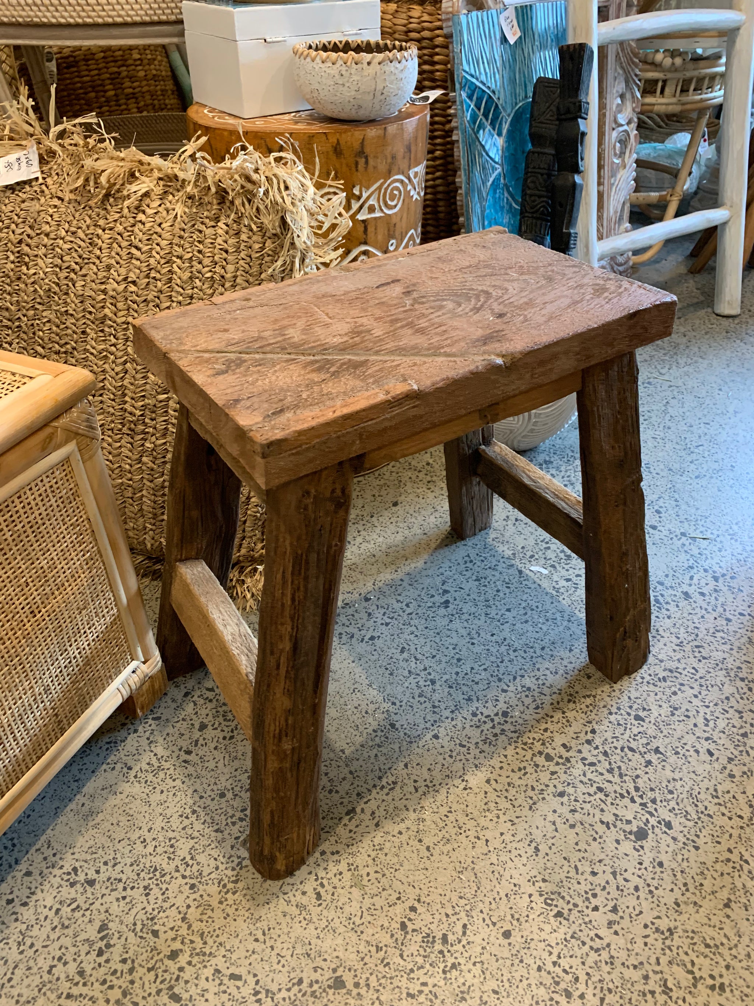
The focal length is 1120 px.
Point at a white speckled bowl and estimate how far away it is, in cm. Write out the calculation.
Position in the image: (356, 76)
Endpoints: (293, 76), (415, 79)
Size in the image = √((415 − 293)² + (79 − 76)²) = 122 px
Actual size ≈ 17.6 cm
Depth = focal length × actual size / size in the image = 1120 × 17.6 / 122 = 161.6 cm
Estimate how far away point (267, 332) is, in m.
1.245
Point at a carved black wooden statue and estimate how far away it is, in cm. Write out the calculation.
Position in the image: (570, 143)
Endpoints: (562, 252), (578, 42)
Size in the image = √((578 − 562)² + (252 − 42)²) = 211 px
Actual size ≈ 32.0 cm
Depth = focal length × actual size / size in the image = 1120 × 32.0 / 211 = 169.9 cm
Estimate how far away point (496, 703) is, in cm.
146.5
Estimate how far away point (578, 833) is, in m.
1.315
